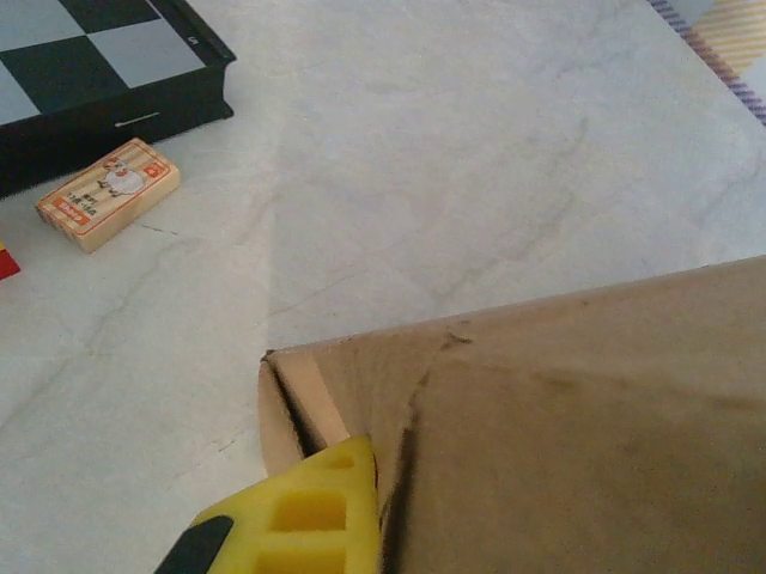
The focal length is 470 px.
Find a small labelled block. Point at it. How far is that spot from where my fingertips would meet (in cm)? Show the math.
Where the fingertips would meet: pixel (380, 466), depth ≈ 9.3 cm
Small labelled block: pixel (108, 194), depth ≈ 22.2 cm
Ahead = object depth - fingertip depth = 22.2 - 9.3 = 12.9 cm
Right of the fingertips ≈ -12.9 cm
Down from the fingertips ≈ -8.0 cm
Total distance = sqrt(ahead^2 + right^2 + down^2) = sqrt(12.9^2 + (-12.9)^2 + (-8.0)^2) = 19.9 cm
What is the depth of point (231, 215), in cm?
25.3
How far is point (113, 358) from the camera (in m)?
0.204
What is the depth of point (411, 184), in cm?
30.1
